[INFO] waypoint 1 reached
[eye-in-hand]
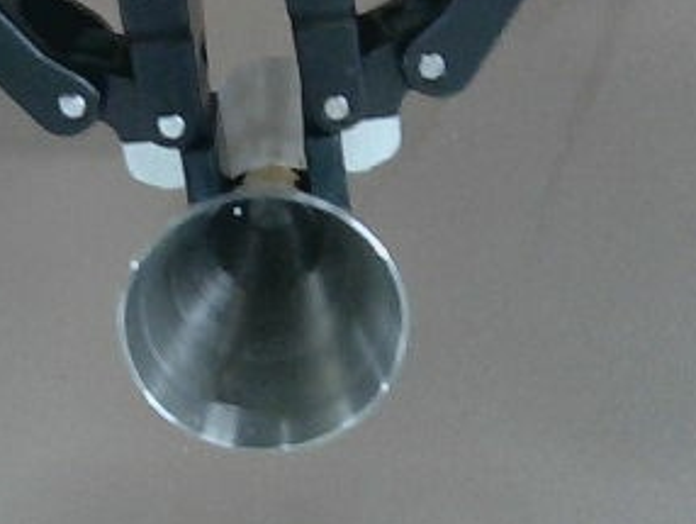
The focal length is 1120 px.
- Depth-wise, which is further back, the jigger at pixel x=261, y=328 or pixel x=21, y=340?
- Looks like pixel x=21, y=340.
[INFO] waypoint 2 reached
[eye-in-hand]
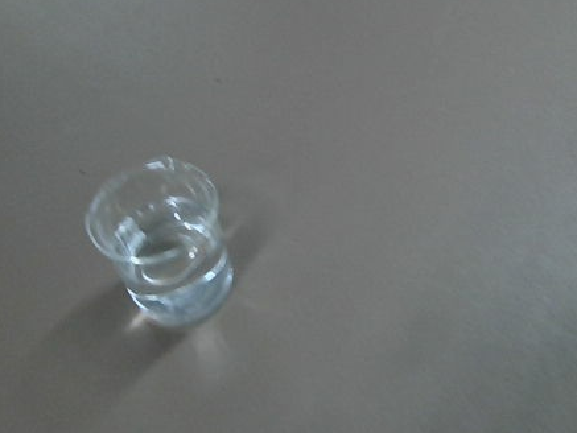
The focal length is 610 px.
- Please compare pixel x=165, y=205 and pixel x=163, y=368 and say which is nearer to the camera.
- That's pixel x=163, y=368.
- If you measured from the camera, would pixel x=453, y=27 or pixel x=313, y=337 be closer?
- The nearer one is pixel x=313, y=337.
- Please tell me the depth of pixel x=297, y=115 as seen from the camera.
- Approximately 14 inches.
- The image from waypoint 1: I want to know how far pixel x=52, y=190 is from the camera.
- About 15 inches from the camera.
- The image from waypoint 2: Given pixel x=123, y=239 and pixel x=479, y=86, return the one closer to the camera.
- Closer: pixel x=123, y=239
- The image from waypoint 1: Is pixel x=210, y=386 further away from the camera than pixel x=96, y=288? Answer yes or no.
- no
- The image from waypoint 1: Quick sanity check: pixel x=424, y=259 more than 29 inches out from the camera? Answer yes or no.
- no
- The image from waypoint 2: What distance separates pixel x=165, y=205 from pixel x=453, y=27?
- About 8 inches apart.
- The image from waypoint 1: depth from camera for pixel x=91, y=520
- About 14 inches from the camera.
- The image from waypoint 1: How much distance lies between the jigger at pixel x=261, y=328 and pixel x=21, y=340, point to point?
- Around 7 inches, point to point.
